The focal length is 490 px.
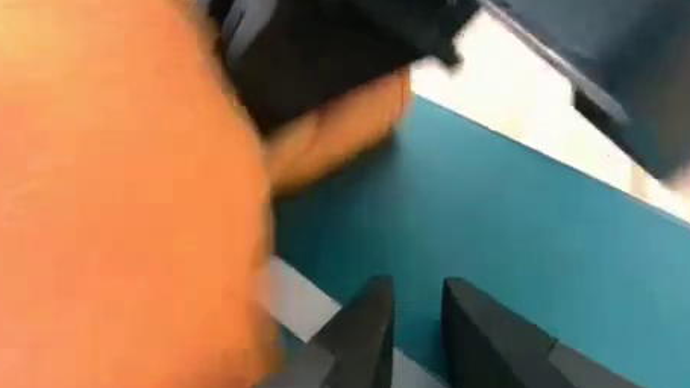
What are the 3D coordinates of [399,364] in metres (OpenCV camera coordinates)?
(0.011, 0.036, 0.100)

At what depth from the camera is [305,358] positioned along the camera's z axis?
0.07 meters

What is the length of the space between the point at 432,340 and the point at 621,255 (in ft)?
0.18

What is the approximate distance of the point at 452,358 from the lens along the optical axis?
0.305ft

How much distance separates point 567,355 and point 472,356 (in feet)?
0.06

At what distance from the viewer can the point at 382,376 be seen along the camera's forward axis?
7.5 cm

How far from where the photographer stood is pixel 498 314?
8.1 centimetres

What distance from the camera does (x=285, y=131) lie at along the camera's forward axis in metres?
0.14

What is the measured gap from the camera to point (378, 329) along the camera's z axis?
0.08 meters

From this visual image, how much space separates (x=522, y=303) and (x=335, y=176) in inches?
2.54

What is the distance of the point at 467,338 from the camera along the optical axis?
0.08 metres

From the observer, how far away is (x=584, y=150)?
6.80 inches

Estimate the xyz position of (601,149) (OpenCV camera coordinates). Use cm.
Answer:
(9.3, -1.6, 17.3)

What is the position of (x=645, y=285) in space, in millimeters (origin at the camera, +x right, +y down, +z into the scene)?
(72, 22, 112)

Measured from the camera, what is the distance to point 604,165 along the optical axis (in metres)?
0.17
